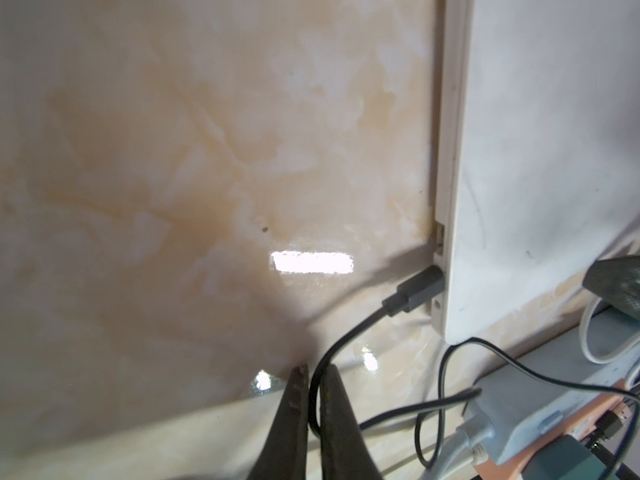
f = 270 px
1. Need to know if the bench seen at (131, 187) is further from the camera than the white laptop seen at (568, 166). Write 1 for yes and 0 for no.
0
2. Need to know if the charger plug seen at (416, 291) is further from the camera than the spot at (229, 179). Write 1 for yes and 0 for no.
1
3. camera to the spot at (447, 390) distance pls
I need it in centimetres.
15.6
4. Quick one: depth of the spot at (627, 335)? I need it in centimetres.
19.6
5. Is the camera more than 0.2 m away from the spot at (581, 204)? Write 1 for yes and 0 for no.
0
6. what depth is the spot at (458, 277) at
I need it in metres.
0.090
